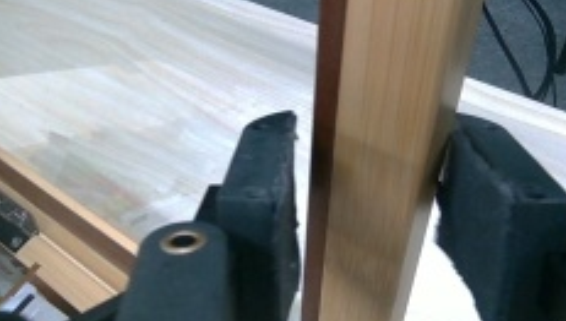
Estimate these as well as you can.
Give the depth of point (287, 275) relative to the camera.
Approximately 8 centimetres
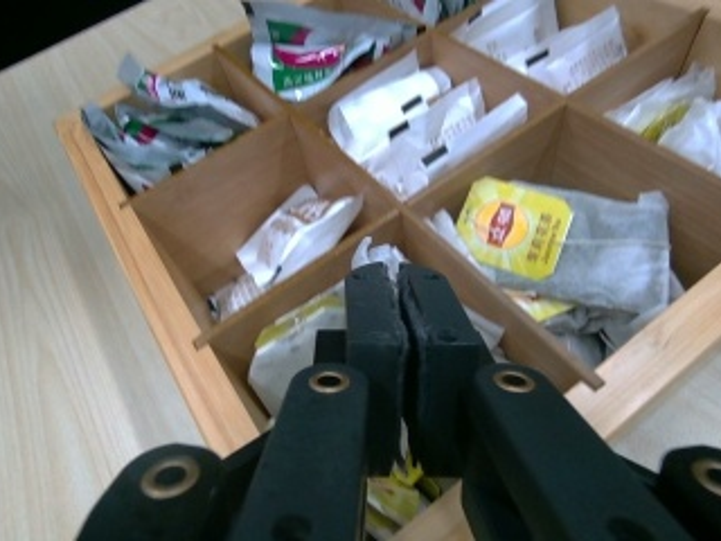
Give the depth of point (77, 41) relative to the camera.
Approximately 42 centimetres
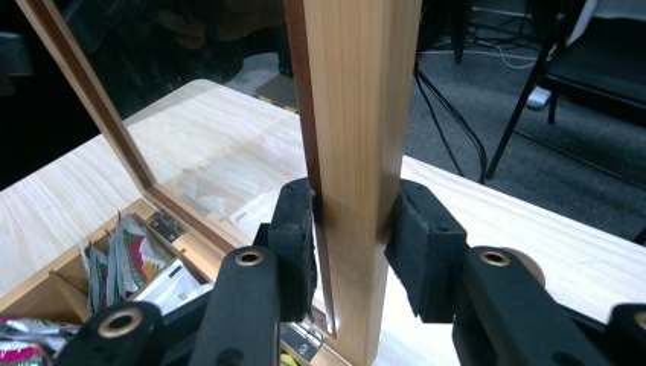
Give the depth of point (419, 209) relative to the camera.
Approximately 8 centimetres
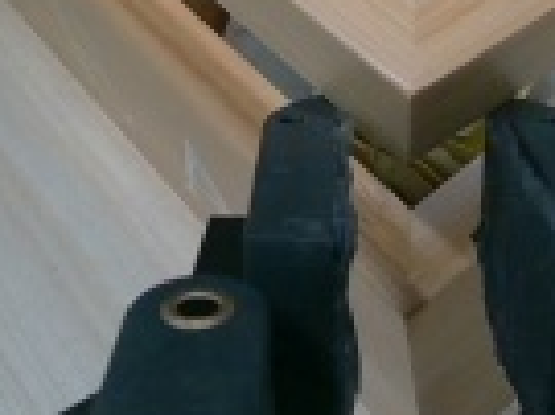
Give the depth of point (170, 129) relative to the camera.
Approximately 19 centimetres
